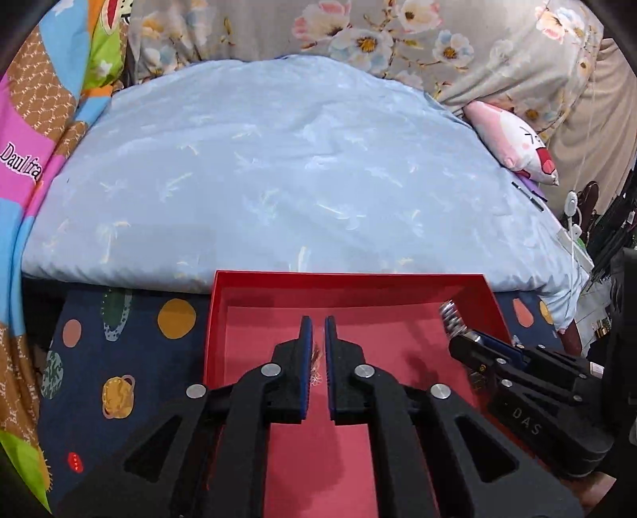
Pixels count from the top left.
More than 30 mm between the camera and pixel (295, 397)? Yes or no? yes
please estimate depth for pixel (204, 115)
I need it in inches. 12.9 in
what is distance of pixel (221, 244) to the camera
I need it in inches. 7.3 in
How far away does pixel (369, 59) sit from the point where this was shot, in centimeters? 63.5 cm
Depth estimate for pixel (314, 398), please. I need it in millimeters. 157 mm
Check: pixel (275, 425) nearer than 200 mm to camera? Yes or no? yes
